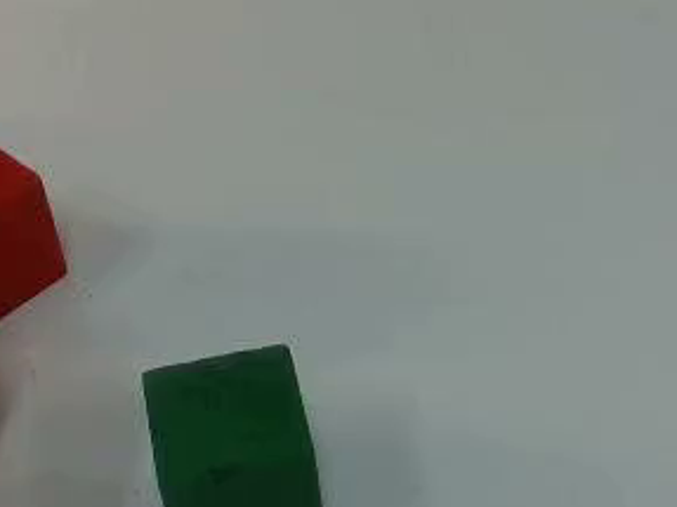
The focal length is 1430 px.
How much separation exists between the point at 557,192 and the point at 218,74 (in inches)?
6.60

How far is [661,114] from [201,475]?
0.939 feet

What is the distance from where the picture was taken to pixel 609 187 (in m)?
0.58

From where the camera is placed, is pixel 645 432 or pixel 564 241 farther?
pixel 564 241

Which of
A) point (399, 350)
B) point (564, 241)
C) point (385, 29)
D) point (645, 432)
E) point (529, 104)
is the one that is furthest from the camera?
point (385, 29)

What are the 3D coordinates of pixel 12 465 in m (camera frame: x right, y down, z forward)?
(-0.113, 0.074, 0.498)

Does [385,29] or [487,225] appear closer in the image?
[487,225]

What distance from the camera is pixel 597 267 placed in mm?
551

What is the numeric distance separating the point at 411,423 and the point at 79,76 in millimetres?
254

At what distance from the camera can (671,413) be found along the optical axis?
496mm

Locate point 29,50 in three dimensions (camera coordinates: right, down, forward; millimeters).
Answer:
(-140, -91, 676)

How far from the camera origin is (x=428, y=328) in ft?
1.75

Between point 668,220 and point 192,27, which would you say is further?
point 192,27

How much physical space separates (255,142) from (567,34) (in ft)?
0.50

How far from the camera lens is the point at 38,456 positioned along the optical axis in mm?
501

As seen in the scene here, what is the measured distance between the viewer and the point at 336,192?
0.59 meters

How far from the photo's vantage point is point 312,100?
2.091 feet

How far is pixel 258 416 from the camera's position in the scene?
0.45 metres

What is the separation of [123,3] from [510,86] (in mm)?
192

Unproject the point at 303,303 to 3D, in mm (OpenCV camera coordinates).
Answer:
(-13, 19, 547)

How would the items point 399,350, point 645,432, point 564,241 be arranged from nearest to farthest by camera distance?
point 645,432 → point 399,350 → point 564,241

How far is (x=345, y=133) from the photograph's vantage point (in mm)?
620

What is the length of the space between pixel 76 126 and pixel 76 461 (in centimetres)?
18.6
